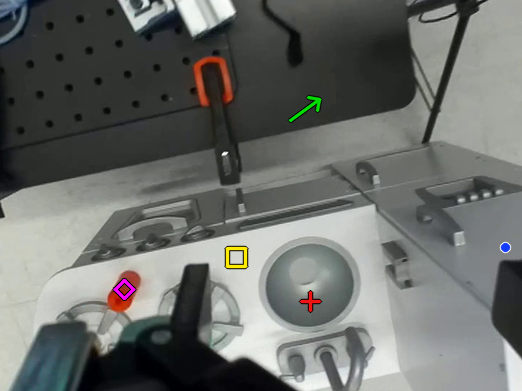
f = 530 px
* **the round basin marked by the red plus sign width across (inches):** 6.2
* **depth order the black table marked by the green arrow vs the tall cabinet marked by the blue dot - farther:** tall cabinet
